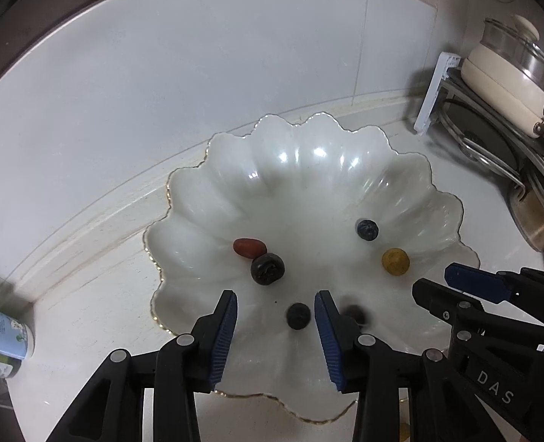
(1) Order the spot at pixel (435, 292) and the spot at pixel (278, 432) by distance to the camera: which is closest?
Solution: the spot at pixel (435, 292)
(2) Depth-wise, which is further back, the spot at pixel (308, 133) or the spot at pixel (244, 244)?
Solution: the spot at pixel (308, 133)
(3) Taking 9 centimeters as the threshold, is the spot at pixel (246, 434) beyond it from the camera?
Solution: yes
(4) Camera distance of the spot at pixel (249, 211) (centimetres)?
Solution: 25.0 centimeters
(5) Is the separation between the spot at pixel (161, 153) and the camera under 50 centimeters?
Solution: yes
(6) How far is the spot at pixel (278, 432) located from the spot at pixel (249, 211) (centimetres)?
Solution: 22.3 centimeters
